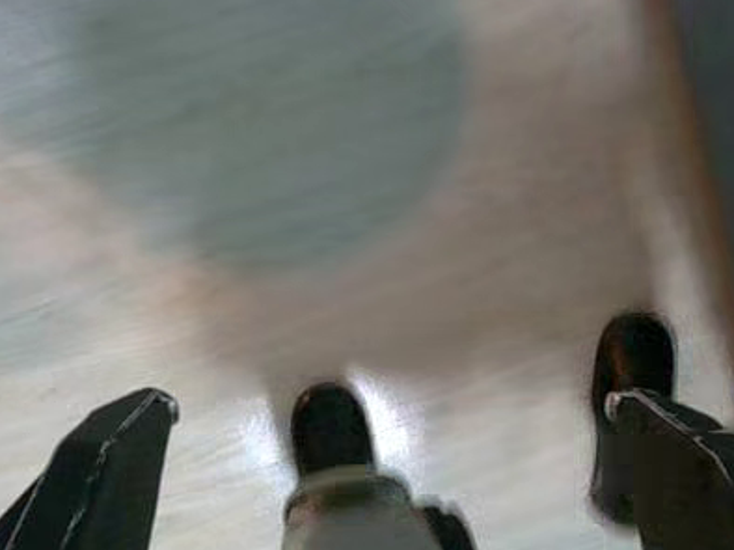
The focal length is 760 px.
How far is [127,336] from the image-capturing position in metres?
0.62

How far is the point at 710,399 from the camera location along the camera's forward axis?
26.24 inches

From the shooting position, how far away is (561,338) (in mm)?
669

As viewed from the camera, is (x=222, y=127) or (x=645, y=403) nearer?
(x=645, y=403)

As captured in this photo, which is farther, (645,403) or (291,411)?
(291,411)

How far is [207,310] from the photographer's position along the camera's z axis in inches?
24.82

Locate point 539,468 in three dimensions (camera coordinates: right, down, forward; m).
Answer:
(0.147, 0.167, 0.653)

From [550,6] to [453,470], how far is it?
0.41m

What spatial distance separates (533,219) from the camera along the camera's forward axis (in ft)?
2.17

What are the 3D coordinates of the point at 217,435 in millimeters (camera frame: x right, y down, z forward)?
(-128, 136, 633)

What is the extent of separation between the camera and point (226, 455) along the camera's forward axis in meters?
0.63

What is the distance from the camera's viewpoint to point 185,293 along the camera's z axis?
24.73 inches

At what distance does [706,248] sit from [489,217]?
0.20 m

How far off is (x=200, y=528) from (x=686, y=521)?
0.60 m

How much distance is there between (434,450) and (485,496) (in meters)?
0.06

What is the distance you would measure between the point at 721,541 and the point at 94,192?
614 mm

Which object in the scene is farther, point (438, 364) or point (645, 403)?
point (438, 364)

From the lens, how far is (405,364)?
2.160 ft

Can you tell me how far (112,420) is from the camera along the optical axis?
9.4 cm

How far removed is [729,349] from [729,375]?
0.02m

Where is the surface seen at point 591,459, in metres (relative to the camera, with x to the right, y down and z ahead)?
(0.193, 0.160, 0.656)
